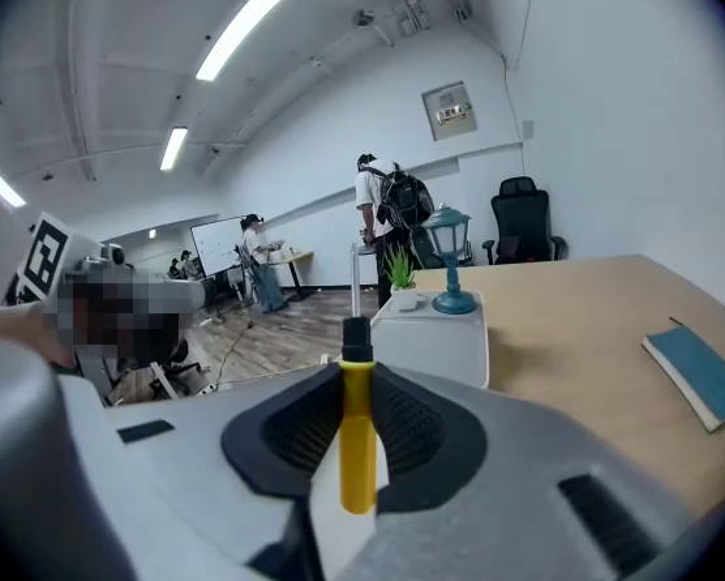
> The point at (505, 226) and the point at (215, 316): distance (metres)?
~4.599 m
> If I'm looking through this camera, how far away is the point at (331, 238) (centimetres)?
~286.4 cm
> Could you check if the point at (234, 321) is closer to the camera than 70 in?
no
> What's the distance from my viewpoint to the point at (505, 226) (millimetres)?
~1473 mm
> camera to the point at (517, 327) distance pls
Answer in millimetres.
~365 mm
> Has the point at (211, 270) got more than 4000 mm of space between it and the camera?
no
